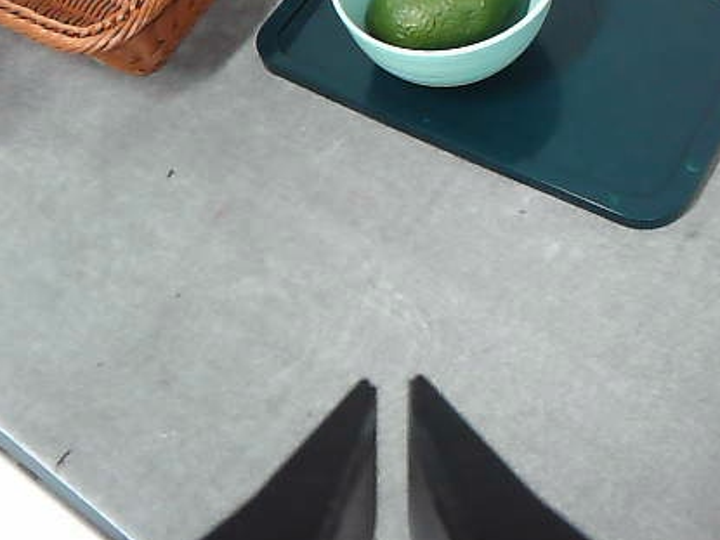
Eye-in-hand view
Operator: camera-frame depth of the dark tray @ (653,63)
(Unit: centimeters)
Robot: around 40.8 cm
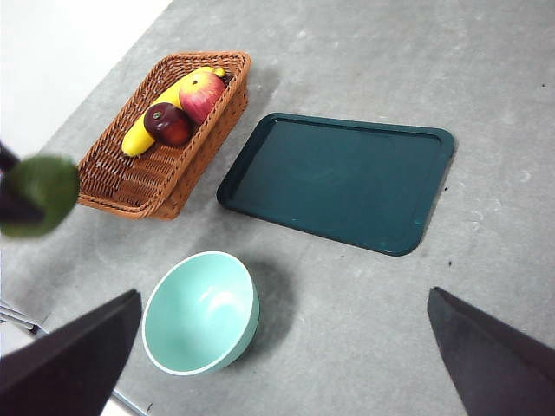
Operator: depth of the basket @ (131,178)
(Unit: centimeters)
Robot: around 59.8 cm
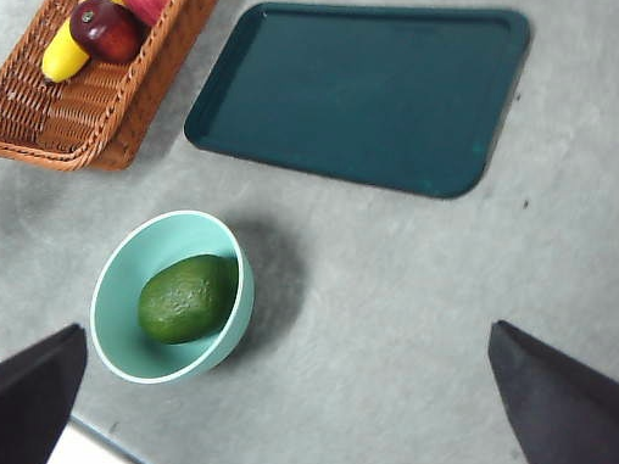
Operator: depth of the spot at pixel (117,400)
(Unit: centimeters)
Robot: around 41.6 cm
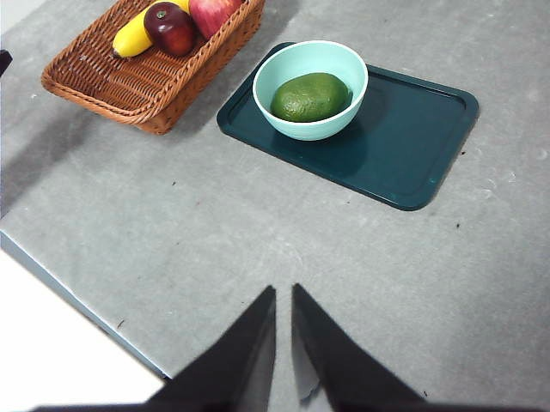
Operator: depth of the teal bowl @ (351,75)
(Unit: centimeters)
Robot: around 41.5 cm
